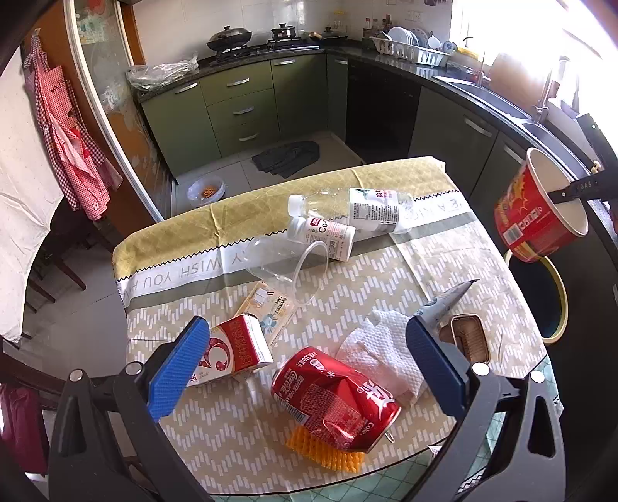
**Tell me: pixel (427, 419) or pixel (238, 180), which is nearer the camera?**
pixel (427, 419)

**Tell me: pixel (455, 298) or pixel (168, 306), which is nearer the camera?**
pixel (455, 298)

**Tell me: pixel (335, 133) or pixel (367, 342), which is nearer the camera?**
pixel (367, 342)

